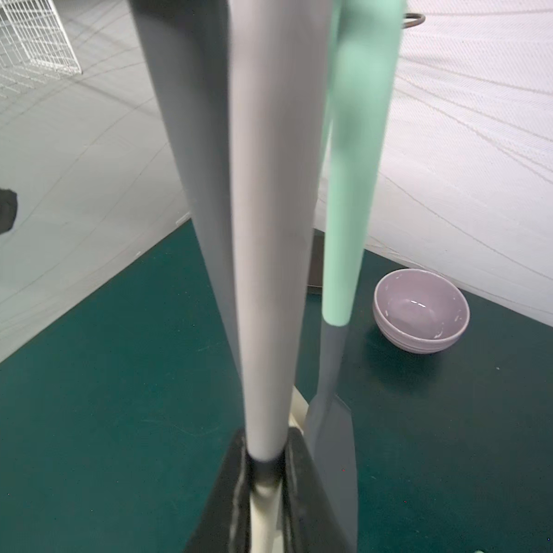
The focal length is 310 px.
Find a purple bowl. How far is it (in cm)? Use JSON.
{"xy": [419, 306], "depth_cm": 46.0}
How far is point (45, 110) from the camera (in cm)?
44.6
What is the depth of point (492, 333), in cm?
45.7
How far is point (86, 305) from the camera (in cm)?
55.5
